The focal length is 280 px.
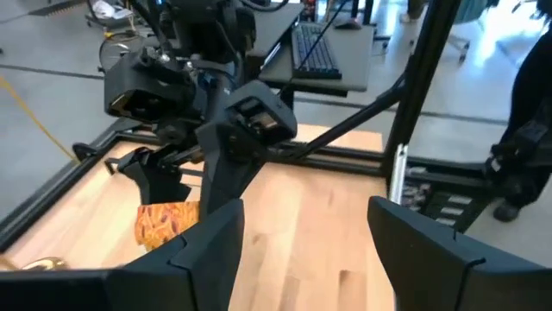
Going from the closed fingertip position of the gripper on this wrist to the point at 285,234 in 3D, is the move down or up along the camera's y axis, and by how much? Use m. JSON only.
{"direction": "down", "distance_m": 0.133}

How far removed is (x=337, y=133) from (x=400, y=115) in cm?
13.4

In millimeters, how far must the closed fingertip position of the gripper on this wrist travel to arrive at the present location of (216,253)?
44

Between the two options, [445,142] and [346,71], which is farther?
[445,142]

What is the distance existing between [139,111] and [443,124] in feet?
8.256

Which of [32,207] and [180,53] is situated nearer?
[180,53]

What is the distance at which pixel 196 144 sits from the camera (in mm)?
246

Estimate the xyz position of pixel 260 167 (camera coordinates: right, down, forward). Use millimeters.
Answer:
(-15, 7, 226)

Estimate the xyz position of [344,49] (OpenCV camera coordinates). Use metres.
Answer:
(0.252, -0.413, 1.059)

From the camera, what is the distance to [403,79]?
51.7 cm

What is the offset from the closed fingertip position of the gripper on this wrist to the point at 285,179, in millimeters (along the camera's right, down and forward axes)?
(8, 31, 564)

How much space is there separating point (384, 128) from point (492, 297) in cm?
79.6

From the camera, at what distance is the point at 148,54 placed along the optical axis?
0.195 meters

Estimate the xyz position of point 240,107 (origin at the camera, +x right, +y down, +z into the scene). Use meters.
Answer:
(-0.027, -0.035, 0.194)

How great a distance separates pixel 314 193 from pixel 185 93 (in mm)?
462

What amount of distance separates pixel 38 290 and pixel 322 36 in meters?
1.190

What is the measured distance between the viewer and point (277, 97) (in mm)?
204

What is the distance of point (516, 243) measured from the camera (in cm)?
144.5

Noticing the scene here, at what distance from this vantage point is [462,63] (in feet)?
10.089

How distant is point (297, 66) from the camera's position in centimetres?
89.3

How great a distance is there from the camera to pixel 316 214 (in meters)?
0.593

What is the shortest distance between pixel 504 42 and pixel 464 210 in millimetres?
4056

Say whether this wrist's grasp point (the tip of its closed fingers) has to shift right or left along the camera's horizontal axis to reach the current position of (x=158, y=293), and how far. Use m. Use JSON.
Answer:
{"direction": "left", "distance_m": 0.031}

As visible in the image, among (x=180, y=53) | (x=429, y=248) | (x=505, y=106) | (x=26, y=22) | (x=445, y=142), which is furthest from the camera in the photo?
(x=26, y=22)

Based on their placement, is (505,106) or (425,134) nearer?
(425,134)

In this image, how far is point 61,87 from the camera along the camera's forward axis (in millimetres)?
2846

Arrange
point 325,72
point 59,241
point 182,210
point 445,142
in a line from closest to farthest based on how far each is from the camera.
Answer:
point 182,210, point 59,241, point 325,72, point 445,142
